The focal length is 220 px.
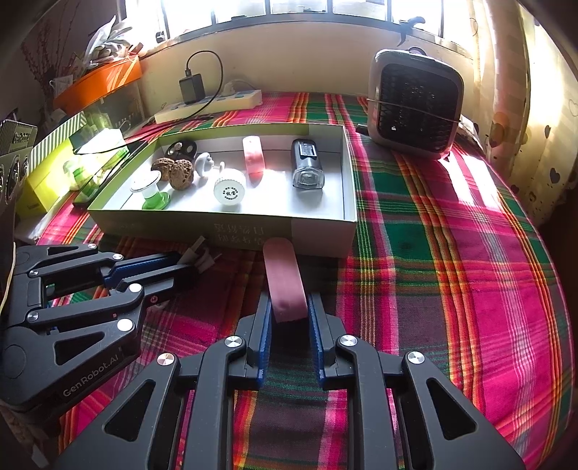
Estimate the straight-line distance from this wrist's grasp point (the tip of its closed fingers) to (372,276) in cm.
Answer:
5.7

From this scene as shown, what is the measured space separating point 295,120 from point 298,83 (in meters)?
0.227

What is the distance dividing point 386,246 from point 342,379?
0.365ft

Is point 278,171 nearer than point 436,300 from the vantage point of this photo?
No

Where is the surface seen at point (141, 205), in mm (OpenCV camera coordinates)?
(-158, -40, 201)

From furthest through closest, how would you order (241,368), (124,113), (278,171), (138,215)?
(124,113) > (278,171) > (138,215) > (241,368)

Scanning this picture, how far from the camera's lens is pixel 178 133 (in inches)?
9.22

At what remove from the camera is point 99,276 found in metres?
0.102

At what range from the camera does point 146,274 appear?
108 mm

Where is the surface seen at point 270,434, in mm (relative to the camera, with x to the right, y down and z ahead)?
(-9, 97, 82)

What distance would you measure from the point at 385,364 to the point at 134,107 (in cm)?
72.5

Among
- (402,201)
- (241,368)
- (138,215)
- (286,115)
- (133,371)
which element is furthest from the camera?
(286,115)

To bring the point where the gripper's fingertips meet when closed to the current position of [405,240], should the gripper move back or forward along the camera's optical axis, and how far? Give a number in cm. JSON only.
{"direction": "forward", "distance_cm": 2.5}

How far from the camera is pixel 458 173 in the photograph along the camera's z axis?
21.9 centimetres

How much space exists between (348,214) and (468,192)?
0.597 feet

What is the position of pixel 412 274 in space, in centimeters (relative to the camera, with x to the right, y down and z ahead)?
(8.7, 2.2, 13.6)

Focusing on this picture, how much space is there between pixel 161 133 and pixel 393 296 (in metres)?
0.468

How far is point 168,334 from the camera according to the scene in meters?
0.119

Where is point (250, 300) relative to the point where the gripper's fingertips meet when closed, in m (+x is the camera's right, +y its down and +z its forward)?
(-0.024, 0.000, 0.004)

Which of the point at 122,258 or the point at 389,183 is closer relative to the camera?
the point at 122,258

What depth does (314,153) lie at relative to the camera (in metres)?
0.195

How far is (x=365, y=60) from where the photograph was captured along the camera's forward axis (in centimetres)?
35.9

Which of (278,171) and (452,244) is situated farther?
(278,171)

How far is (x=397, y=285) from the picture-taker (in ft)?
0.433

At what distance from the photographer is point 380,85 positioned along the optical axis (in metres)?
0.189

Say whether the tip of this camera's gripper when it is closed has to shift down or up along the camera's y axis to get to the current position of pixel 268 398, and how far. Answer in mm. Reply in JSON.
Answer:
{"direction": "down", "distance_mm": 45}

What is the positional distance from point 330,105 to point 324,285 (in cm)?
39.1
